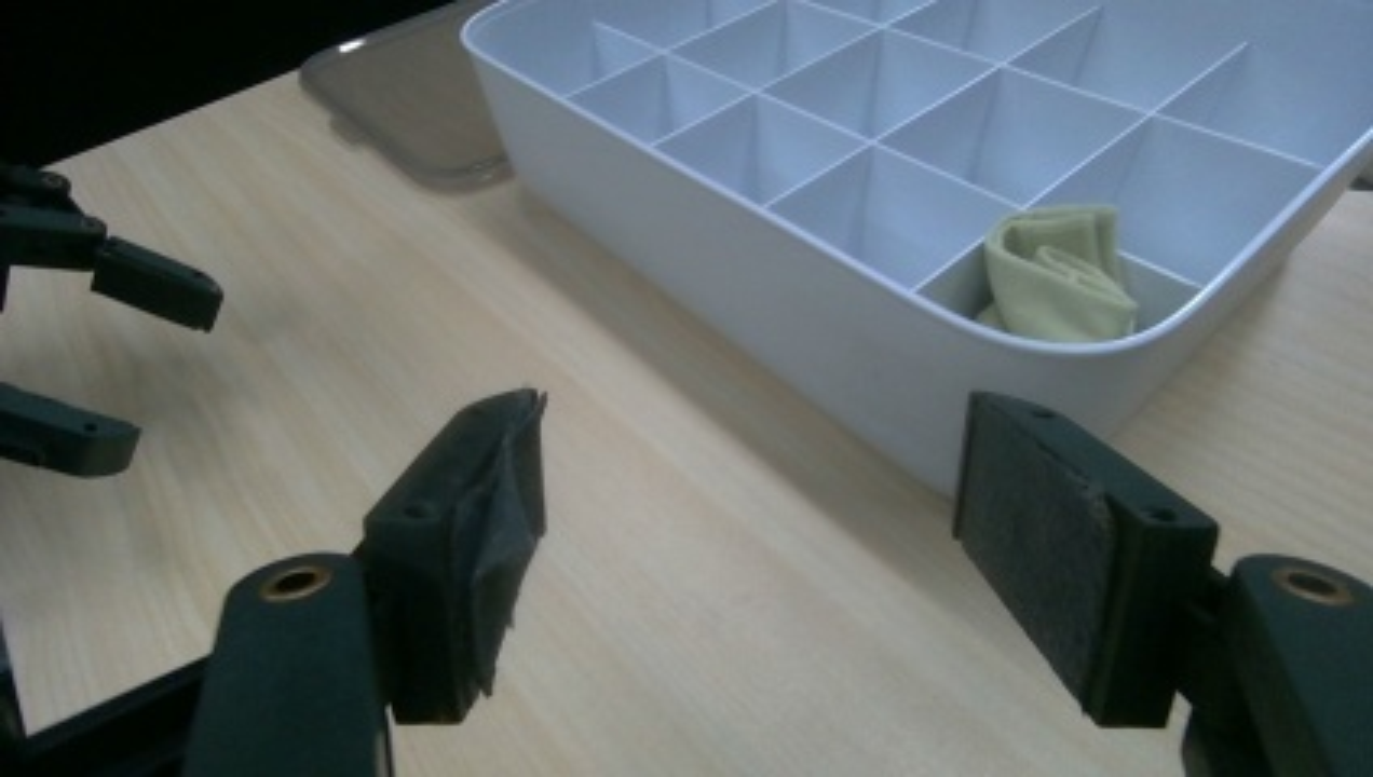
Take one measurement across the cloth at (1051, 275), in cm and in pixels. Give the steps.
Physical span ≈ 3.9 cm
Edges: (989, 275), (1122, 275)
Span in pixels = 1122 - 989 = 133 px
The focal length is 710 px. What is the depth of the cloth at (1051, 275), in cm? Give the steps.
Depth = focal length * physical span / span in pixels = 710 * 3.9 / 133 = 20.8 cm
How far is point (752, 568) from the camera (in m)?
0.212
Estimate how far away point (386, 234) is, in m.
0.348
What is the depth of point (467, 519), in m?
0.071
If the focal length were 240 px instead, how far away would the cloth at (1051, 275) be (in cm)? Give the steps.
Depth = focal length * physical span / span in pixels = 240 * 3.9 / 133 = 7.0 cm
